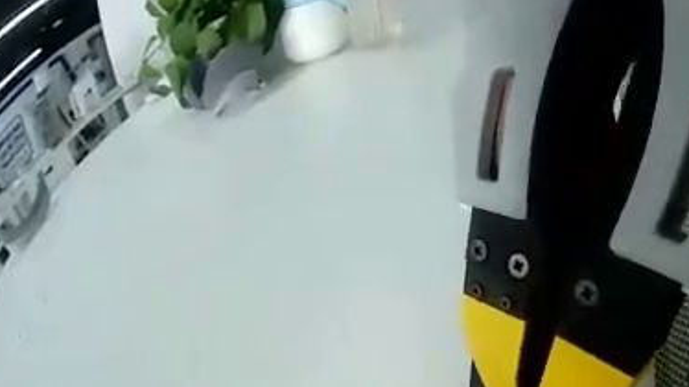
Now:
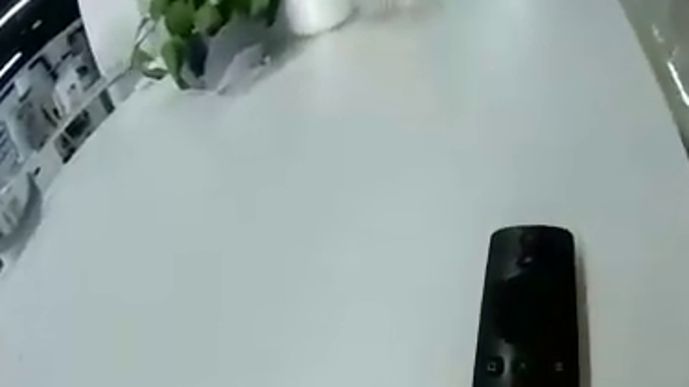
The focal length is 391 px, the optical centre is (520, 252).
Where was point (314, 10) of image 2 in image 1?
[307, 38]
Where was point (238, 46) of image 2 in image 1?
[235, 70]
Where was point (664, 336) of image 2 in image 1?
hidden
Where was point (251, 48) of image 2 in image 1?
[247, 73]
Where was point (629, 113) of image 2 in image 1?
hidden
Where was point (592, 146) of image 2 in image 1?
hidden
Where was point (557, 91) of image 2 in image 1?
hidden
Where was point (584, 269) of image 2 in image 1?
hidden
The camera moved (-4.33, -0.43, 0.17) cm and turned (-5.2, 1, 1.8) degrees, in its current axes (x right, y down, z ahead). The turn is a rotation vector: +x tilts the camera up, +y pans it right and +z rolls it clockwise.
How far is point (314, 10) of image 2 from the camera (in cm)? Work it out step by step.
In image 1: (307, 38)
Lens distortion: too large to triangulate
Depth: about 44.7 cm
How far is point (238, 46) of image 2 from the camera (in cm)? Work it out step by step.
In image 1: (235, 70)
Lens distortion: too large to triangulate
Depth: about 38.1 cm
